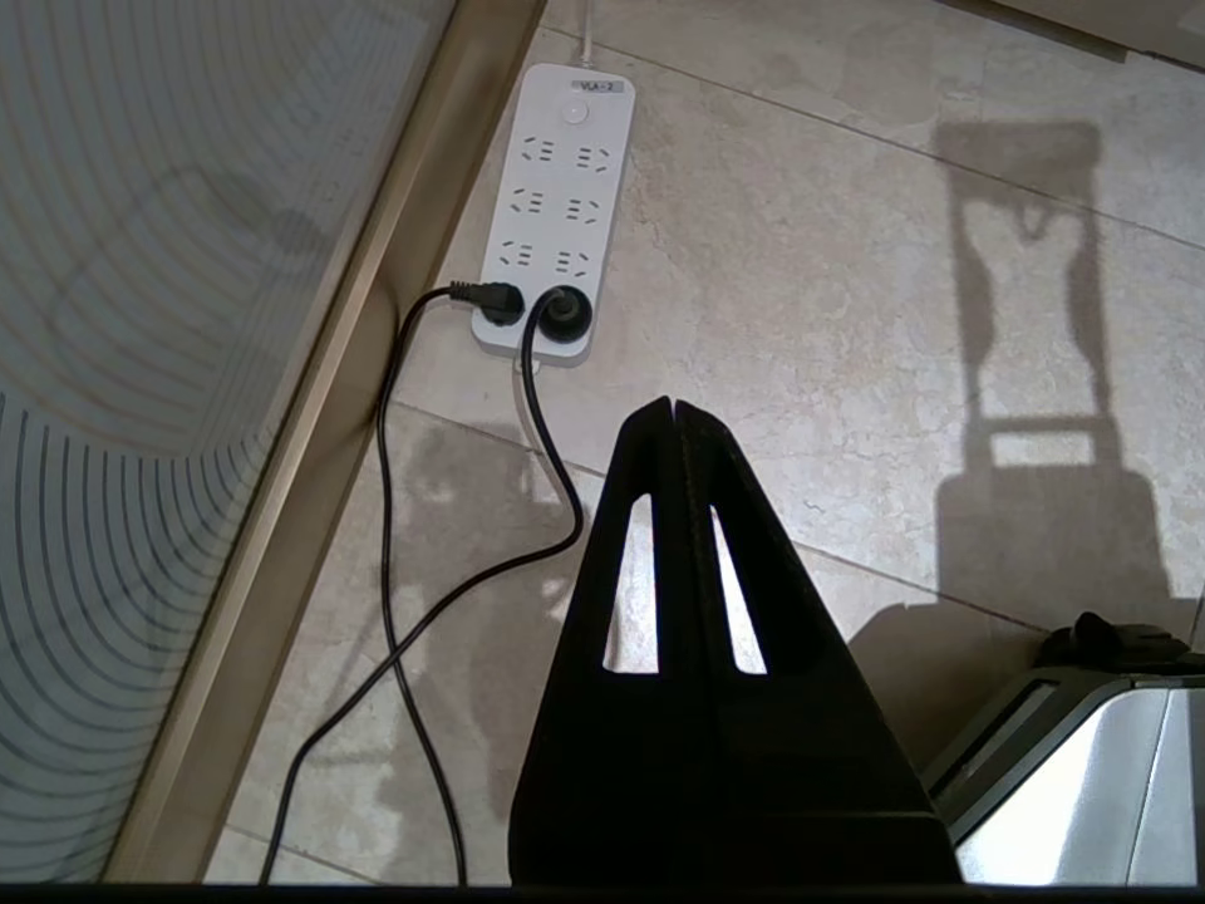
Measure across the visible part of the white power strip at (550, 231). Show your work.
Physical size ≈ 22.3 cm
Opposite edges: (533, 351), (575, 68)
Size in the image = sqrt((575 - 533)^2 + (351 - 68)^2) = 286 px
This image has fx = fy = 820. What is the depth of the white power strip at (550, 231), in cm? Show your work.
Distance = focal length * physical size / size in the image = 820 * 22.3 / 286 = 63.9 cm
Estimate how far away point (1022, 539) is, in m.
0.610
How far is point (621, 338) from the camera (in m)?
0.626
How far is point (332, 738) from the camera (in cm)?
58.9
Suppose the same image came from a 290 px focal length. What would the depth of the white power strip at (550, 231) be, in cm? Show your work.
Distance = focal length * physical size / size in the image = 290 * 22.3 / 286 = 22.6 cm
